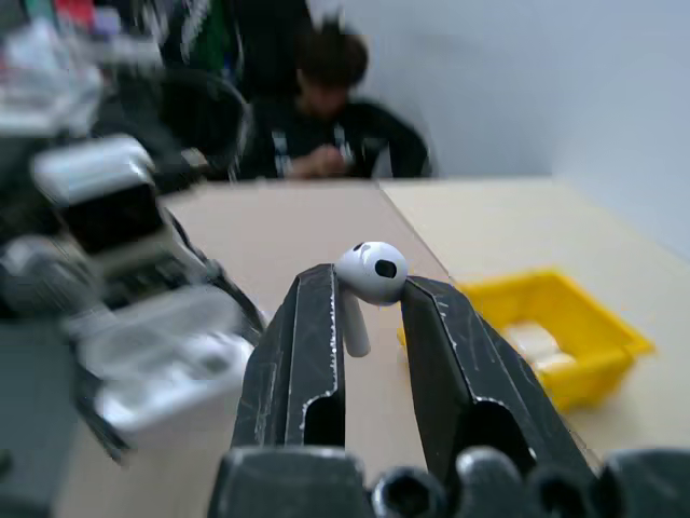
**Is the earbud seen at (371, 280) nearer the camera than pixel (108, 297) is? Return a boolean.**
True

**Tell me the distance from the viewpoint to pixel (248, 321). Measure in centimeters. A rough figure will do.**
18 cm

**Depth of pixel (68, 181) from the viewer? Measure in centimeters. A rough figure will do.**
17 cm

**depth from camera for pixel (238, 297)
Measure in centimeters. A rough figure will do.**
21 cm

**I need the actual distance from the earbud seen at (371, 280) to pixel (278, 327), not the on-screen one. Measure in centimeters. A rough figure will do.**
3 cm

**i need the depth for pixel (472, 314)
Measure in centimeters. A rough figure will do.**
7 cm

